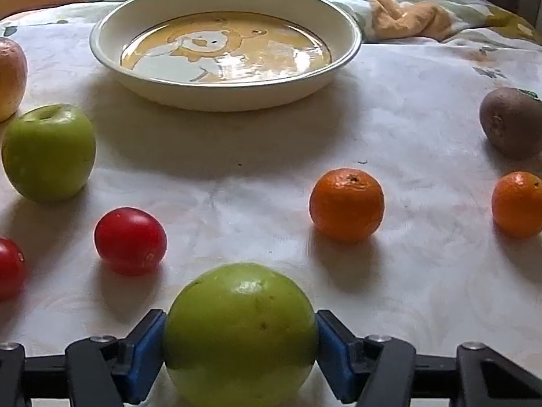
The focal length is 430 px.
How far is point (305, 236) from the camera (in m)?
0.206
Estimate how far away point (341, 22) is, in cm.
30.9
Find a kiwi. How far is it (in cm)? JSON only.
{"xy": [515, 122], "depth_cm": 23.1}
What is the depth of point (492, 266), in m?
0.193
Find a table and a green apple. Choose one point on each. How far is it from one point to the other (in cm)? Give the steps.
Table: at (405, 103), depth ≈ 28.5 cm
Green apple: at (240, 338), depth ≈ 11.1 cm
Offset in the image plane ≈ 16.4 cm
Depth offset = 28.5 − 11.1 = 17.4 cm
Straight-line distance = √(offset in the image plane² + depth offset²) = √(16.4² + 17.4²) = 23.9 cm
